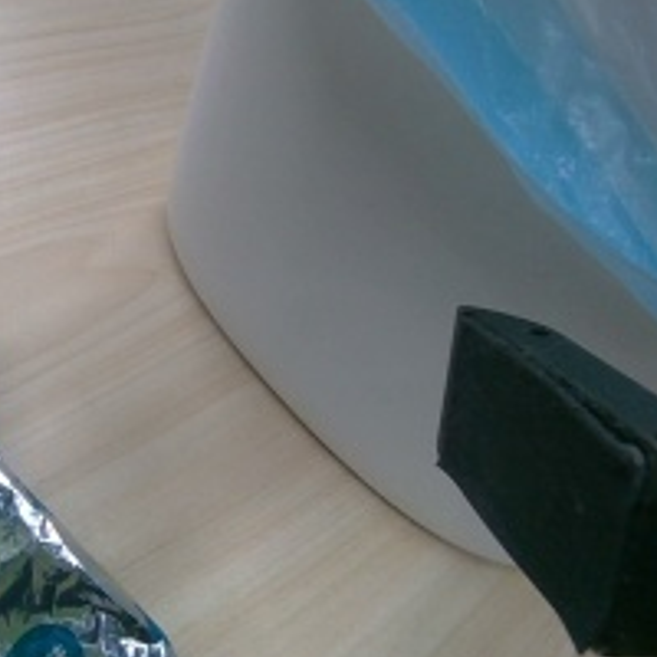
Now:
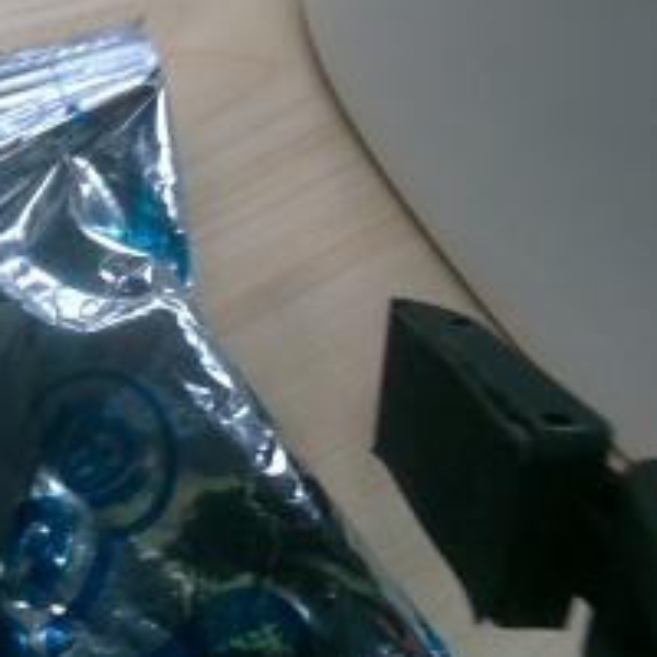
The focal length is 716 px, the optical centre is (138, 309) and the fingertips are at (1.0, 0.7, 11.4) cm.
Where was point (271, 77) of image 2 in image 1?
[152, 282]
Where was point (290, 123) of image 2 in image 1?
[165, 312]
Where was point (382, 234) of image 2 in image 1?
[231, 381]
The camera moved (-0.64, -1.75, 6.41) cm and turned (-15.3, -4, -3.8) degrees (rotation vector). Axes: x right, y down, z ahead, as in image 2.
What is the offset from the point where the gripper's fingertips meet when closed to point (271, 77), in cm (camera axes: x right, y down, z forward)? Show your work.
Match in image 1: (152, 282)
Lens distortion: small
Without the rotation = (152, 282) rotated by (15.3, 4, 3.8) degrees = (213, 86)
Disparity in x = 213 - 271 = -58 px
Pixels from centre = 213 - 138 = 75 px
Depth = (focal length * move right - pixels from centre * move ahead) / disparity = (716 * (-0.64) - 75 * 6.41) / (-58) = (-458.24 - 480.75) / (-58) = -938.99 / (-58) = 16.2 cm
Right of the camera = (x - centre x) * depth / focal length = (271 - 138) * 16.2 / 716 = 3.0 cm
Down from the camera = (y - centre y) * depth / focal length = (77 - 309) * 16.2 / 716 = -5.2 cm
From the fingertips = (right, down, depth) - fingertips = (3.0, -5.2, 16.2) - (1.0, 0.7, 11.4) = (2.0, -5.9, 4.8) cm
Between the fingers? no
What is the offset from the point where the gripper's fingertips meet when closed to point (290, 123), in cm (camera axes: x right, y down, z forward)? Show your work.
Match in image 1: (165, 312)
Lens distortion: small
Without the rotation = (165, 312) rotated by (15.3, 4, 3.8) degrees = (224, 120)
Disparity in x = 224 - 290 = -66 px
Pixels from centre = 224 - 138 = 86 px
Depth = (focal length * move right - pixels from centre * move ahead) / disparity = (716 * (-0.64) - 86 * 6.41) / (-66) = (-458.24 - 551.26) / (-66) = -1009.5 / (-66) = 15.3 cm
Right of the camera = (x - centre x) * depth / focal length = (290 - 138) * 15.3 / 716 = 3.2 cm
Down from the camera = (y - centre y) * depth / focal length = (123 - 309) * 15.3 / 716 = -4.0 cm
From the fingertips = (right, down, depth) - fingertips = (3.2, -4.0, 15.3) - (1.0, 0.7, 11.4) = (2.2, -4.7, 3.9) cm
Between the fingers? no
